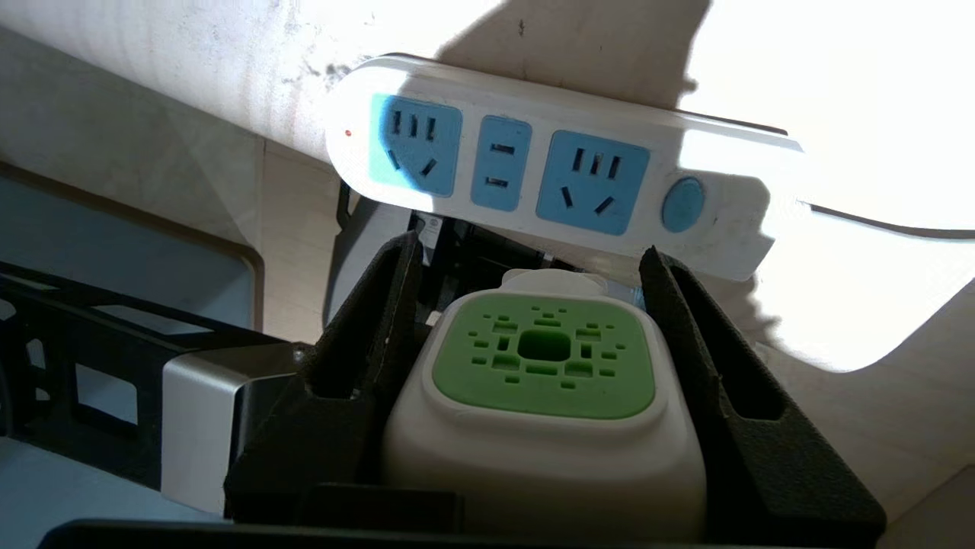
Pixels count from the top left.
(1) Considering true physical size, which is larger: the blue oval button or the power strip?
Solution: the power strip
(2) So if the power strip seen at (594, 172) were to go to where the blue oval button seen at (685, 195) is, what's that move in the camera's left/right, up/down and forward/back?
Solution: right: 3.5 centimeters, down: 0.9 centimeters, back: 0.2 centimeters
